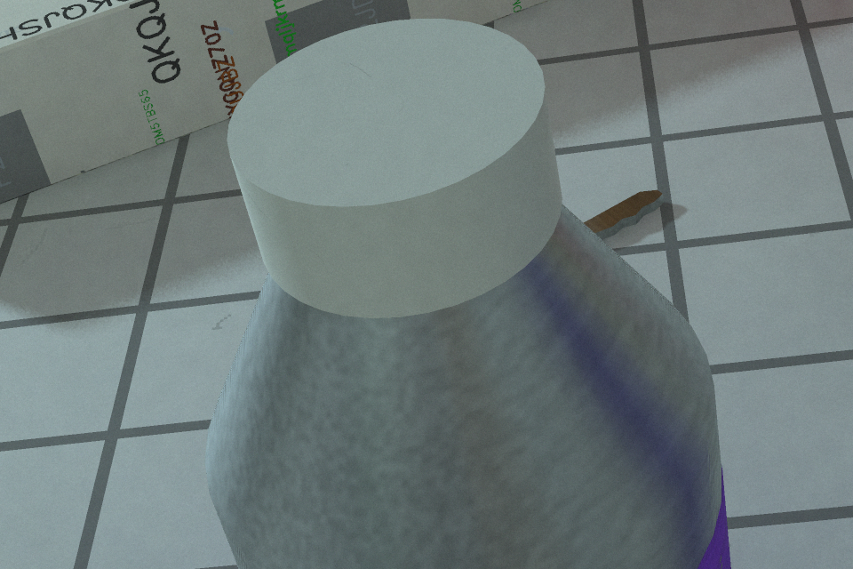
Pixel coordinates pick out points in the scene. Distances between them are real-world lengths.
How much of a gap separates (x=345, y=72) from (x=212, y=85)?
0.782 feet

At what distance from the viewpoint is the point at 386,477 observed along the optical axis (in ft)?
0.503

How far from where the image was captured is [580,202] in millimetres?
347

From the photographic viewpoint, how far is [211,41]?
0.382 meters

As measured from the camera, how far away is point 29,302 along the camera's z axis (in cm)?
35.5

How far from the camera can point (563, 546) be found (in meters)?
0.155

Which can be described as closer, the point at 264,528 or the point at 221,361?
the point at 264,528

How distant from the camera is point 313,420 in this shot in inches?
6.14

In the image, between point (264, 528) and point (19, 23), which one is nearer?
point (264, 528)

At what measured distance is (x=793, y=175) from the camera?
0.342 m

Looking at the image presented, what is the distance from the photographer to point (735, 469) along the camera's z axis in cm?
28.3

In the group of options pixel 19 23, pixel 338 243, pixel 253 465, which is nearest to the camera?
pixel 338 243

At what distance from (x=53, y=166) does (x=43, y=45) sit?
0.104 ft

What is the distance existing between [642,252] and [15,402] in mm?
132

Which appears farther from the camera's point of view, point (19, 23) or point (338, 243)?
point (19, 23)

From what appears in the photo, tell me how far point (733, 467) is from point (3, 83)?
189mm

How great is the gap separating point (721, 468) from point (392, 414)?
4.5 cm

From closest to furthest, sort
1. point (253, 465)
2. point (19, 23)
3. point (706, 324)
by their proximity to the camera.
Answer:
point (253, 465), point (706, 324), point (19, 23)

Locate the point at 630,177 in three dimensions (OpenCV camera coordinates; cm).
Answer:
(4.4, -2.3, 35.1)

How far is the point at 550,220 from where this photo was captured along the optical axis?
15.2 centimetres

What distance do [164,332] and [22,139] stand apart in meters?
0.071

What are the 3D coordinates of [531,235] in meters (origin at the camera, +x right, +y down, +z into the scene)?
(0.010, -0.005, 0.149)

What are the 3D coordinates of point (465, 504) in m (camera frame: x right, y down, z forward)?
(0.004, 0.021, 0.153)
